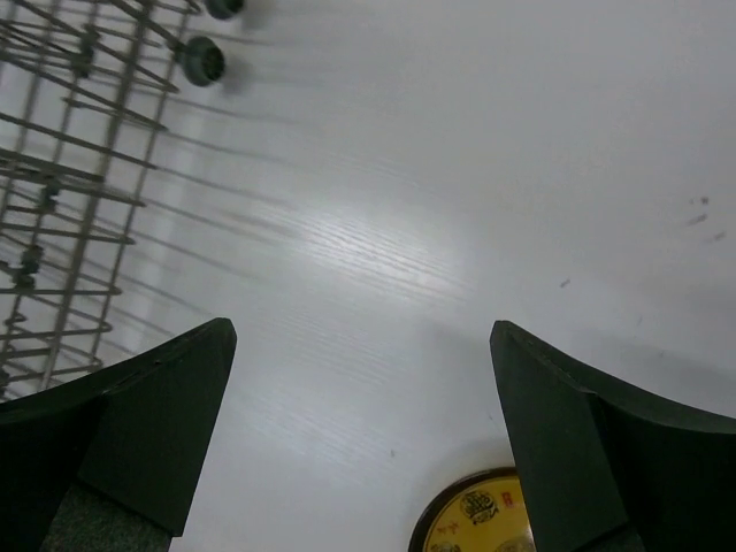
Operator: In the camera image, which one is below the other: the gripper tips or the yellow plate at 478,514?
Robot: In the camera image, the yellow plate at 478,514 is below the gripper tips.
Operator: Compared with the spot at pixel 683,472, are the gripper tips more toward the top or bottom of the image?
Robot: The gripper tips are closer to the top edge than the spot at pixel 683,472.
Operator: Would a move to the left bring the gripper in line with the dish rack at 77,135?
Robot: yes
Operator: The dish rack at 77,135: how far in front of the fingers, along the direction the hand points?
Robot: About 27.7 cm along the axis.
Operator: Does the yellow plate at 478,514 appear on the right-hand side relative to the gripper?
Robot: yes
